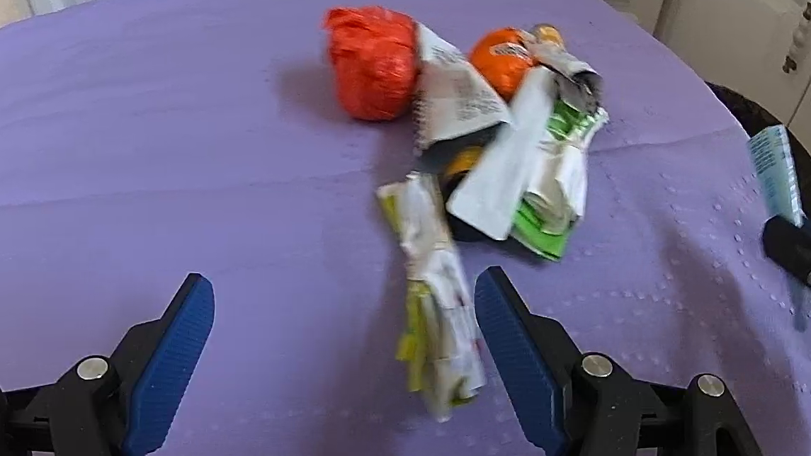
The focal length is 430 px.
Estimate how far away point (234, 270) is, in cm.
15.9
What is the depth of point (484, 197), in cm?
14.9
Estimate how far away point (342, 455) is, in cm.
10.9
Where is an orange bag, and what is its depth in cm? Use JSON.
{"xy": [374, 61], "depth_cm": 19.5}
